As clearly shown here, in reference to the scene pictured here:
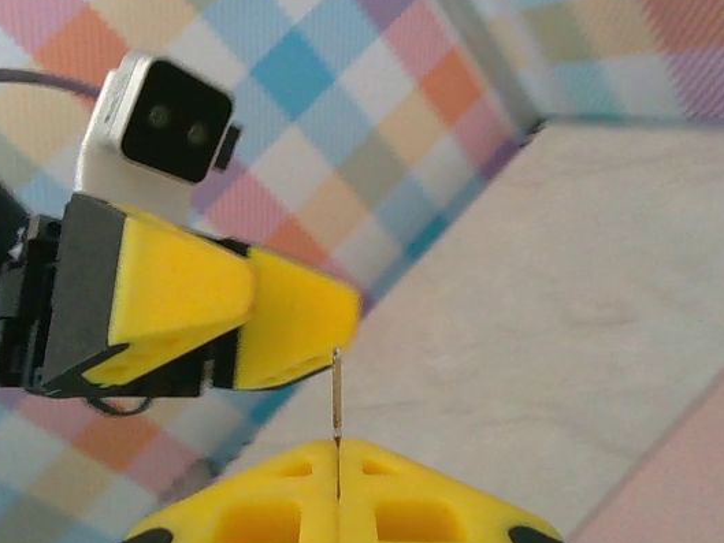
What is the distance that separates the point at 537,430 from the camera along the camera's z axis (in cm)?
48.1

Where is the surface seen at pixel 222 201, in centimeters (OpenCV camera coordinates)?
(-18.6, -9.3, 70.4)

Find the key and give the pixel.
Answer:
(337, 400)

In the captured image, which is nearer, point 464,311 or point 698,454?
point 698,454

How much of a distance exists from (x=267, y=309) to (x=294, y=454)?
0.123 m

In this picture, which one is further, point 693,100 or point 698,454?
point 693,100

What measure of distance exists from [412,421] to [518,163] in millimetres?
414

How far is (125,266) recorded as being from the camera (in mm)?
136

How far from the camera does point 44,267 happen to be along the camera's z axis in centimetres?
17.2

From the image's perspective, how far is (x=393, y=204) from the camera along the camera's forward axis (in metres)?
0.817

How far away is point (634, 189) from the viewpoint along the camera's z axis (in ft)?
1.984

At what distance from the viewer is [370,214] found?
2.638ft

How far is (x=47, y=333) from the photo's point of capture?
167 millimetres

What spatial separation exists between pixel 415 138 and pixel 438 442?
0.454 metres

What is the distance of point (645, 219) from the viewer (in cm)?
56.6

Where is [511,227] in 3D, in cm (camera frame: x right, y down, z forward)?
(18.8, -5.6, 69.2)

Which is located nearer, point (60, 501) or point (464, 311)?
point (464, 311)

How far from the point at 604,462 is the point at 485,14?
613 mm
